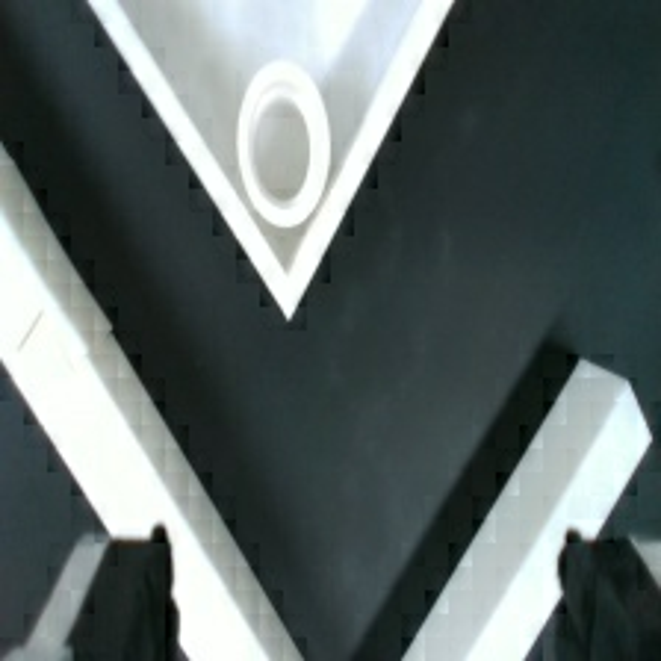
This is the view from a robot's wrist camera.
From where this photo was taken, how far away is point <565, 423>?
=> It's roughly 21.2 cm from the lens.
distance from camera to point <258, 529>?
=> Looks like 20.3 cm.
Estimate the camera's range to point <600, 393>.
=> 20.5 cm or so.
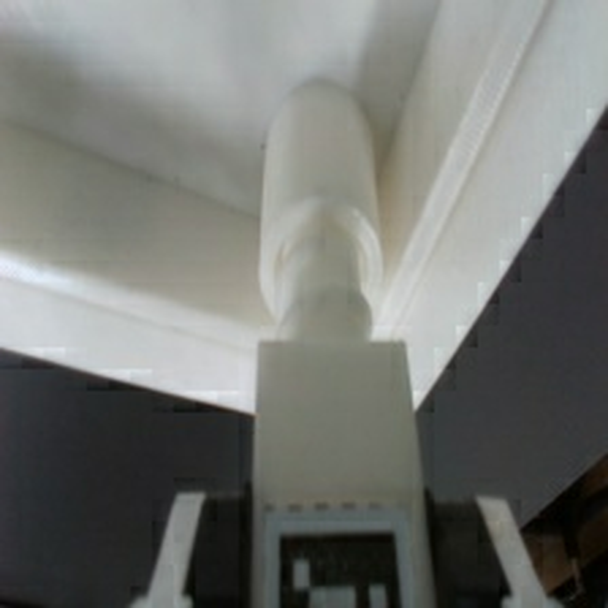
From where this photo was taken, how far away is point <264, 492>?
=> It's roughly 7.2 cm from the lens.
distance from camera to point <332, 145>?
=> Looks like 10.5 cm.
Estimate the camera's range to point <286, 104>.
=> 11.6 cm or so.
